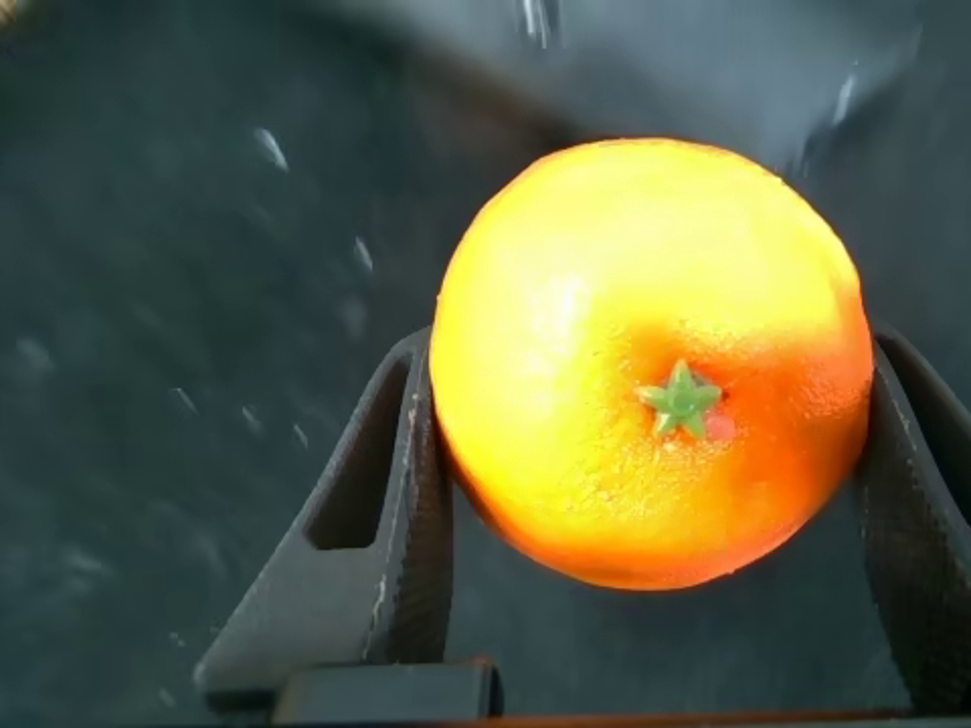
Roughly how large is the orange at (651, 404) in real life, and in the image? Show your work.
True size ≈ 6.7 cm
Endpoints: (651, 140), (651, 589)
Size in the image = 589 - 140 = 449 px
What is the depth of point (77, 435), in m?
0.169
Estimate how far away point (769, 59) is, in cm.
19.5
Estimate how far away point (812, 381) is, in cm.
8.8
